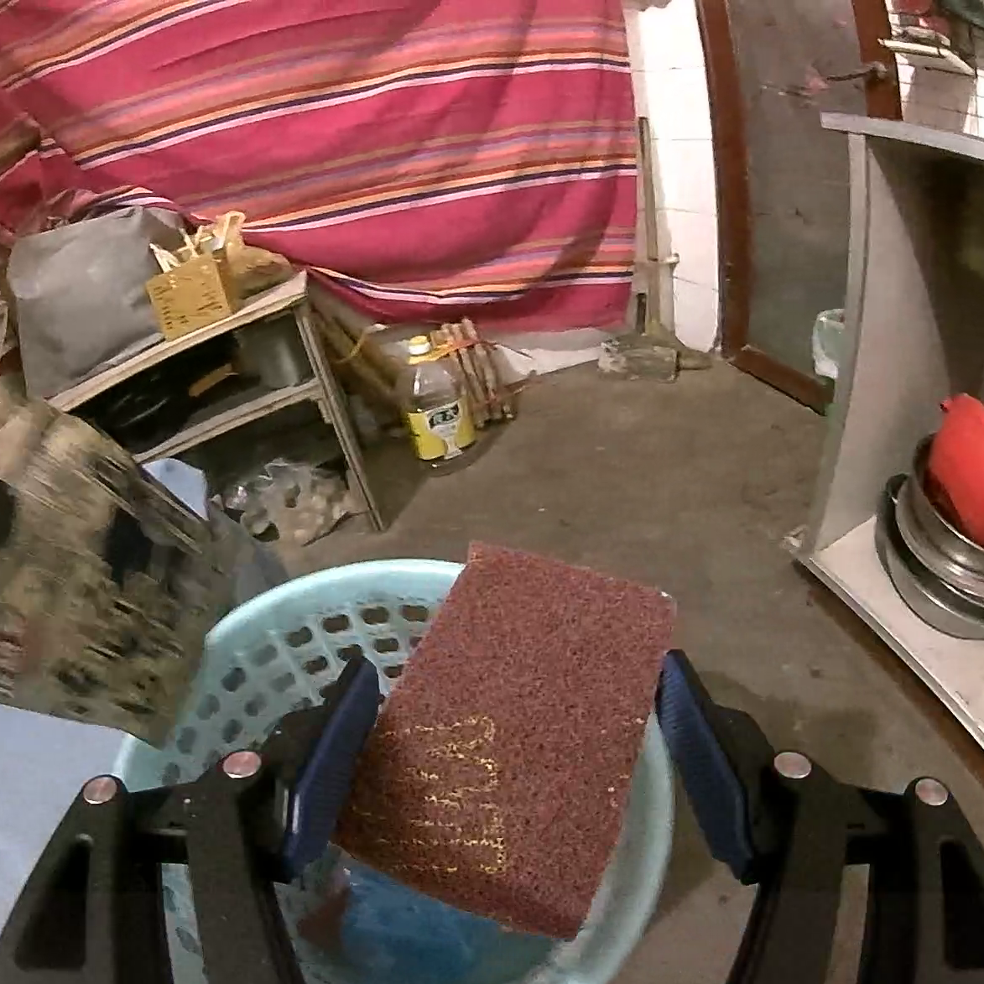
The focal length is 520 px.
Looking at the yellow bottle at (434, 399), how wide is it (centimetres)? The yellow bottle at (434, 399): about 14.1 cm.
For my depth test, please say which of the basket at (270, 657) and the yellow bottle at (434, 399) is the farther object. I'd go with the yellow bottle.
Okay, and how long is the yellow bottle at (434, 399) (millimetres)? Roughly 306 mm.
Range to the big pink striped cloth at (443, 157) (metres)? Around 1.030 m.
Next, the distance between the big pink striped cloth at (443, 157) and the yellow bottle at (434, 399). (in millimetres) Close to 638 mm.
